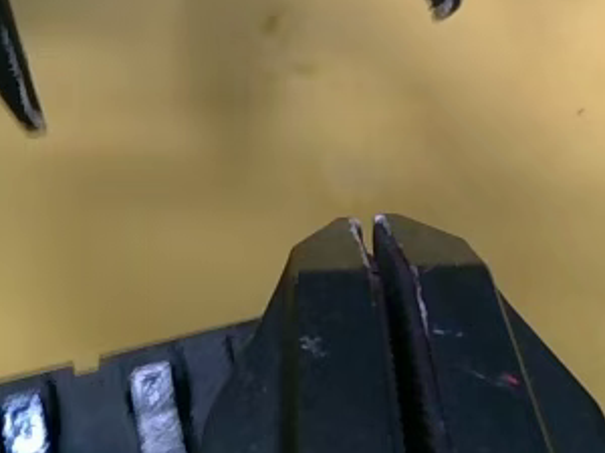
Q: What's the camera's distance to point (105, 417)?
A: The depth is 10.6 cm.
